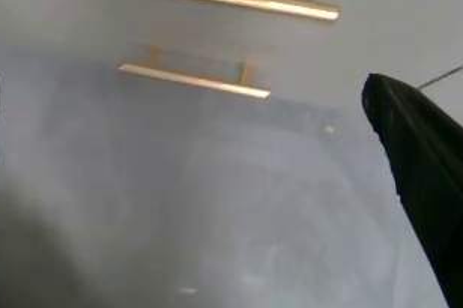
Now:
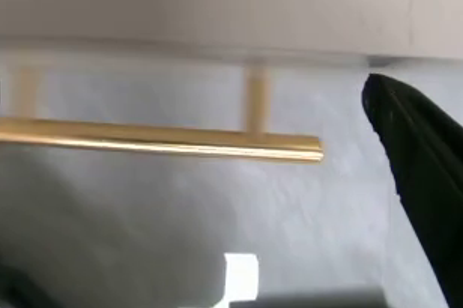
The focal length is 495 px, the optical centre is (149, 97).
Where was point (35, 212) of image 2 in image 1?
[37, 288]
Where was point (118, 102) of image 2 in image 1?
[133, 194]
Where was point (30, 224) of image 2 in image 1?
[30, 300]
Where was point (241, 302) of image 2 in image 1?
out of view
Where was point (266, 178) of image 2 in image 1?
[265, 290]
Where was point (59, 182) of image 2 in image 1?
[65, 262]
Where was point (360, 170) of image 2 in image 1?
[358, 298]
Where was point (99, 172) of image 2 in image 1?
[105, 258]
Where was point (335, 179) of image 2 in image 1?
[334, 303]
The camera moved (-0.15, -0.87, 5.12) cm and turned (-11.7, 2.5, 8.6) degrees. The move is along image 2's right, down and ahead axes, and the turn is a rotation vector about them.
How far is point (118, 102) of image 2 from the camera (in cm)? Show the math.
Same point in image 1: (133, 194)
Lens distortion: small
Corrected for the turn = (133, 194) rotated by (11.7, -2.5, -8.6) degrees = (119, 95)
Parallax in y = 95 − 102 = -7 px, too small to triangulate
Depth ≈ 62.9 cm
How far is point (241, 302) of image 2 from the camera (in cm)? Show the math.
Same point in image 1: out of view, so can't triangulate
Depth ≈ 62.7 cm
